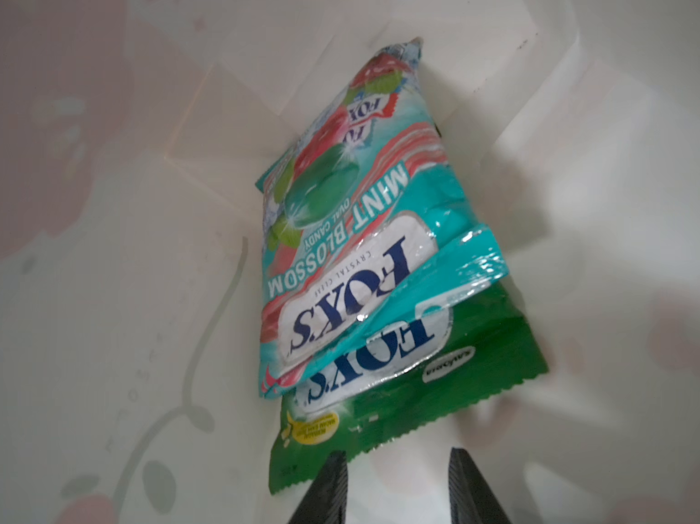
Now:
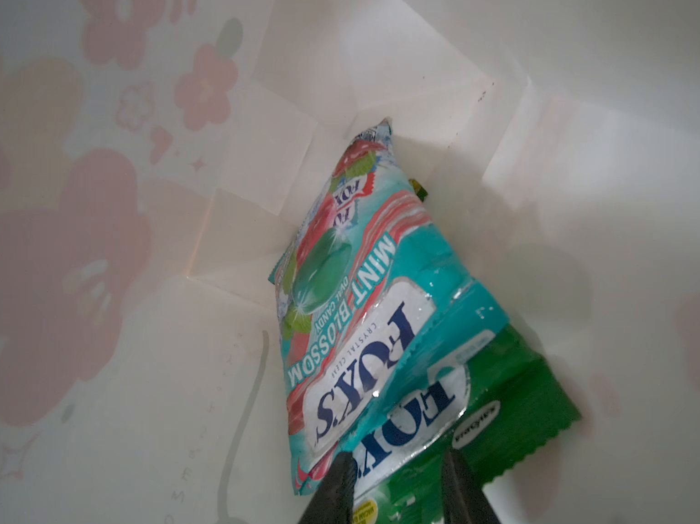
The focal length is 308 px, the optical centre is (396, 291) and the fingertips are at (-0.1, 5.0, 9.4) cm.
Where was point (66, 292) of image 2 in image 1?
[37, 123]
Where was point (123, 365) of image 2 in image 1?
[88, 227]
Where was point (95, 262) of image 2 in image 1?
[71, 99]
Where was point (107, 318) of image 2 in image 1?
[78, 172]
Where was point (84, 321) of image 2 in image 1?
[54, 164]
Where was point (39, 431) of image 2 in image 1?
out of view
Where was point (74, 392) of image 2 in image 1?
[37, 244]
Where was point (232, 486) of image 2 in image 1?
[197, 377]
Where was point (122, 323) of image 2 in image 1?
[89, 183]
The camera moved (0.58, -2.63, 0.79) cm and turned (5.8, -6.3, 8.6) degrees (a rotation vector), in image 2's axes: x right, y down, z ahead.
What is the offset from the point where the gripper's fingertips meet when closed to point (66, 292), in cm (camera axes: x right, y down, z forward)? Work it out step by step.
Match in image 1: (37, 123)
Lens distortion: small, but non-square pixels can throw off triangulation
Depth by eye ≈ 12.3 cm
Right of the camera = (x - centre x) * depth / focal length = (66 - 396) * 12.3 / 308 = -13.2 cm
Down from the camera = (y - centre y) * depth / focal length = (292 - 291) * 12.3 / 308 = 0.0 cm
From the fingertips = (right, down, depth) - fingertips = (-13.2, 0.0, 12.3) - (-0.1, 5.0, 9.4) = (-13.1, -5.0, 2.9) cm
Between the fingers? no
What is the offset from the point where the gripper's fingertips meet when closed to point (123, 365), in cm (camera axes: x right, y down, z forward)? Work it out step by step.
Match in image 1: (88, 227)
Lens distortion: small, but non-square pixels can throw off triangulation
Depth by eye ≈ 15.1 cm
Right of the camera ≈ -13.4 cm
Down from the camera ≈ 3.3 cm
From the fingertips = (right, down, depth) - fingertips = (-13.4, 3.3, 15.1) - (-0.1, 5.0, 9.4) = (-13.3, -1.7, 5.7) cm
Between the fingers? no
